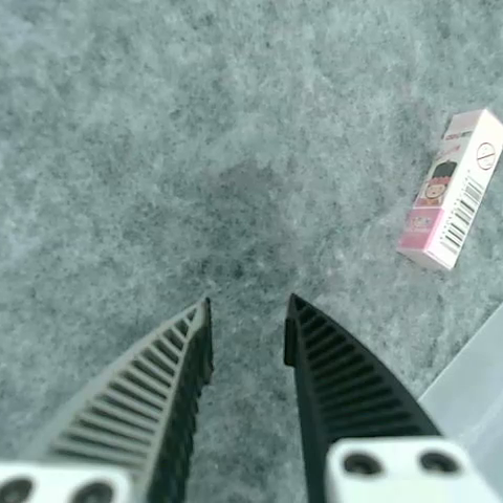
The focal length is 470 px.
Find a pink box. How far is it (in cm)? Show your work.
Location: (455, 190)
Endpoints: (421, 264), (486, 109)
Size in the image = √((486 − 421)² + (264 − 109)²) = 168 px
True size ≈ 7.2 cm
Distance from the camera = focal length × true size ÷ size in the image = 470 × 7.2 ÷ 168 = 20.1 cm
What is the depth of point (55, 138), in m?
0.143
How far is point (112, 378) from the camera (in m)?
0.099
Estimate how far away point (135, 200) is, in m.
0.154
